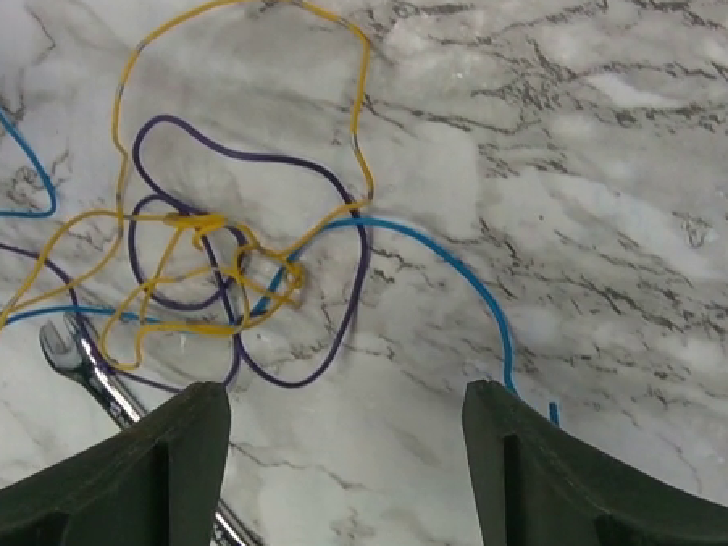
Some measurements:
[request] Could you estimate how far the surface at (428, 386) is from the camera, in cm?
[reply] 18.9 cm
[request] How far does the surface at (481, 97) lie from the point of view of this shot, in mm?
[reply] 169 mm
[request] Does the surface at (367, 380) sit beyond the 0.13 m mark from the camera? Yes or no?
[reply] Yes
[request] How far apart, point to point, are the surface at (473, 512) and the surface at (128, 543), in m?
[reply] 0.131 m
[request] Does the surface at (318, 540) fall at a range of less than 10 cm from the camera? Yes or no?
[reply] No
